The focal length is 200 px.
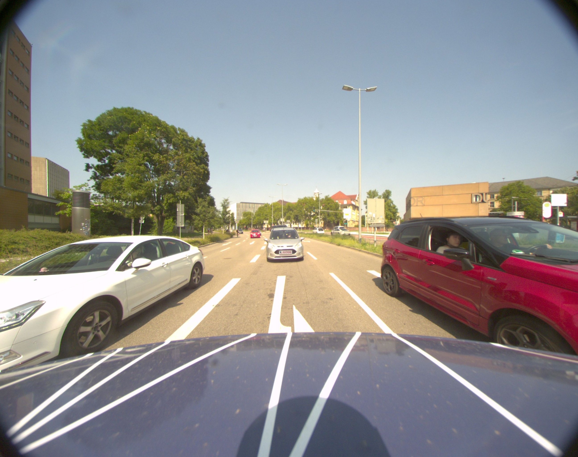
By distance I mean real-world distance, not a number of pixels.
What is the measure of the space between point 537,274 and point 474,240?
0.90m

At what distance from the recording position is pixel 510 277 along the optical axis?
207 cm

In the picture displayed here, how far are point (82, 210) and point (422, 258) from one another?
808 inches

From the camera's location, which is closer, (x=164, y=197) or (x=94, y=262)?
(x=94, y=262)

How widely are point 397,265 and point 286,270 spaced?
4.65m

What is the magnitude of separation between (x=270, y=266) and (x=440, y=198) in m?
32.3

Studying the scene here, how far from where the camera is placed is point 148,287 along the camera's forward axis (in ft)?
11.8

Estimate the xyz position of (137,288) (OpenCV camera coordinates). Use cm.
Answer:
(-252, 94, 334)

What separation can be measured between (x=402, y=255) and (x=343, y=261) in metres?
5.74

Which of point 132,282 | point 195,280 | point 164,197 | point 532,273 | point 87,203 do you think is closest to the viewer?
point 532,273

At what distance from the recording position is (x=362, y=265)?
8.53m

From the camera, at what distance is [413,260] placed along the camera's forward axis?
11.6 ft

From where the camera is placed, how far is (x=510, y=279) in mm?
2079

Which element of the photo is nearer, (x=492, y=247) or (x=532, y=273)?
(x=532, y=273)

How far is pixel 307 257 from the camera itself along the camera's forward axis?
11215 mm

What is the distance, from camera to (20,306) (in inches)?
88.2

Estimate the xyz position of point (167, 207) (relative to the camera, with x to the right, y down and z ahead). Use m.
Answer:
(-17.06, -3.24, 28.21)

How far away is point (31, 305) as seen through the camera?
224cm

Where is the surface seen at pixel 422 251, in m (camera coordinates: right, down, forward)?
(2.30, 0.36, 3.53)

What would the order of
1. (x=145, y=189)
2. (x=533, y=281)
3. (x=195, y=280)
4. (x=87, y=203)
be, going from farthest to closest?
(x=87, y=203)
(x=145, y=189)
(x=195, y=280)
(x=533, y=281)

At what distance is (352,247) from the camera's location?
13.7m

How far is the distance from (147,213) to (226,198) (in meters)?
23.4

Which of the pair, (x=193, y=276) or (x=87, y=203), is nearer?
(x=193, y=276)
